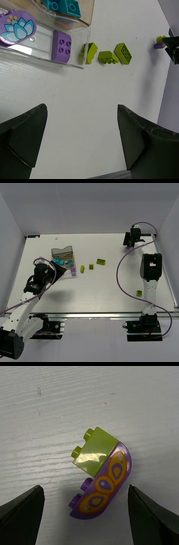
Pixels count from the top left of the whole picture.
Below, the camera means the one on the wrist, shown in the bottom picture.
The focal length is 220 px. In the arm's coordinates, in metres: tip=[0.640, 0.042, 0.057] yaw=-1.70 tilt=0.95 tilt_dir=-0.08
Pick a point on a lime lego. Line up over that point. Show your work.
Lime lego: pixel (94, 448)
Where the gripper would land: (86, 491)
Gap right in the picture ~ 0.006 m
Gap up in the picture ~ 0.030 m
Picture right, in the arm's axes = (cos(yaw), sin(yaw)) = (cos(-1.70), sin(-1.70)) = (-0.129, -0.992)
Picture up, in the arm's axes = (-sin(yaw), cos(yaw)) = (0.992, -0.129)
Move = gap right * picture right + gap up * picture up = 0.006 * (-0.129, -0.992) + 0.030 * (0.992, -0.129) = (0.029, -0.010) m
New position = tip + move = (0.640, 0.042) + (0.029, -0.010) = (0.669, 0.032) m
Length of the move = sqrt(0.029**2 + (-0.010)**2) = 0.031 m
Lined up to begin with (within 0.02 m)? 0.031 >= 0.02, so no
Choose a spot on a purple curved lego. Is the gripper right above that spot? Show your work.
Purple curved lego: pixel (102, 486)
Where the gripper would land: (86, 491)
Gap right in the picture ~ 0.012 m
Gap up in the picture ~ 0.004 m
Picture right, in the arm's axes = (cos(yaw), sin(yaw)) = (cos(-1.70), sin(-1.70)) = (-0.129, -0.992)
Picture up, in the arm's axes = (-sin(yaw), cos(yaw)) = (0.992, -0.129)
Move = gap right * picture right + gap up * picture up = 0.012 * (-0.129, -0.992) + 0.004 * (0.992, -0.129) = (0.002, -0.012) m
New position = tip + move = (0.640, 0.042) + (0.002, -0.012) = (0.642, 0.030) m
Length of the move = sqrt(0.002**2 + (-0.012)**2) = 0.012 m
Lined up (within 0.02 m)? 0.012 < 0.02, so yes
